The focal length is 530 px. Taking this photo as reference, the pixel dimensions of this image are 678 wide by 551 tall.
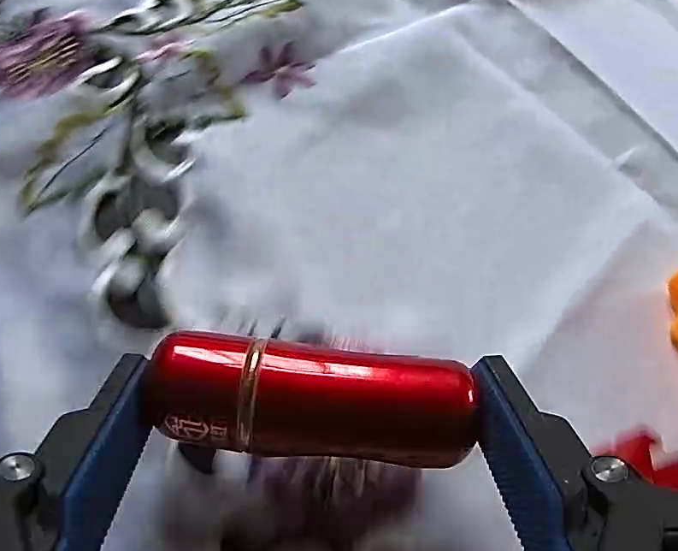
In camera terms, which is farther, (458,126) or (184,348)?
(458,126)

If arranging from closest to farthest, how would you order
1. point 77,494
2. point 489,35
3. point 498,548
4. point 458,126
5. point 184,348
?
point 77,494
point 184,348
point 498,548
point 458,126
point 489,35

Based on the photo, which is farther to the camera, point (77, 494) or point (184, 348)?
point (184, 348)

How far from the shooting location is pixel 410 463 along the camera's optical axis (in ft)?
0.364

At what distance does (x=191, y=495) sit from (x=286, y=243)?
0.273ft

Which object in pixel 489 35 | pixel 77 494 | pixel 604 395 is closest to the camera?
pixel 77 494

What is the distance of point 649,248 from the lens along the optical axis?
0.603 ft

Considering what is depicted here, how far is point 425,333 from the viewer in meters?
0.158

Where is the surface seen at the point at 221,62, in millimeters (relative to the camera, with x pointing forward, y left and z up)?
(198, 47, 86)

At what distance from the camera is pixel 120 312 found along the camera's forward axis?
149mm

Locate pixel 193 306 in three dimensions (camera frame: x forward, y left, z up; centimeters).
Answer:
(15.4, 4.3, -1.0)

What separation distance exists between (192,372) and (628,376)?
0.139m

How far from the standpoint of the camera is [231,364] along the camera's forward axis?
10.5cm

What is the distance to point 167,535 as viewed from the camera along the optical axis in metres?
0.120

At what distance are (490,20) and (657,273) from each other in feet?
0.500

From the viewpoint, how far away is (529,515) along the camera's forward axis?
0.263ft

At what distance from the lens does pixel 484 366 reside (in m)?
0.111

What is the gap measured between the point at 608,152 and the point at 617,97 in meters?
0.043

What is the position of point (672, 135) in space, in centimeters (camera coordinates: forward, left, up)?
(21.8, -16.8, 6.5)

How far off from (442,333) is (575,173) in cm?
9.6

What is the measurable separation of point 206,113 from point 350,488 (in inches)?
5.61

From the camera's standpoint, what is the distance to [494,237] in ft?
0.585

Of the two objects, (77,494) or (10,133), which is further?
(10,133)
